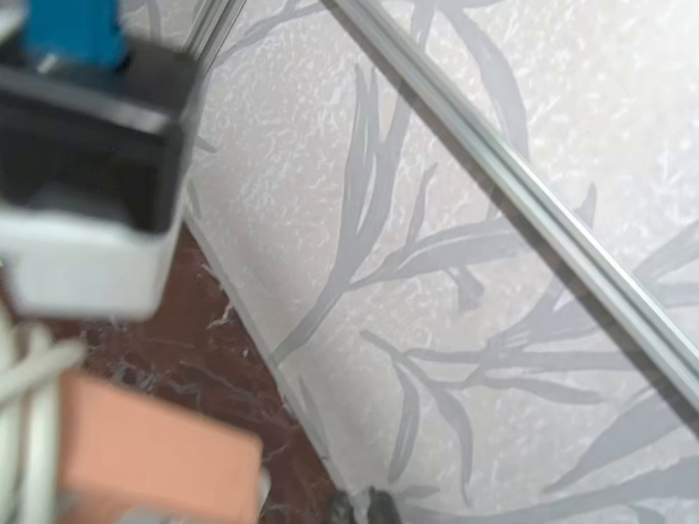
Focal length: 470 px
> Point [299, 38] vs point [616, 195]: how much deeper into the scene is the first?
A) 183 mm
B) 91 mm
A) 183 mm
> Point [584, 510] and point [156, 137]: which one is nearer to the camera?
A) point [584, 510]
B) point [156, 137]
B) point [156, 137]
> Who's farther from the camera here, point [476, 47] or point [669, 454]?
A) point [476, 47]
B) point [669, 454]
A) point [476, 47]
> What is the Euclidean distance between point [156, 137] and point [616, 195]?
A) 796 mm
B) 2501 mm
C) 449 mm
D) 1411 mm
C) 449 mm
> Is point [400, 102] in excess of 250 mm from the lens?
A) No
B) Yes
B) Yes
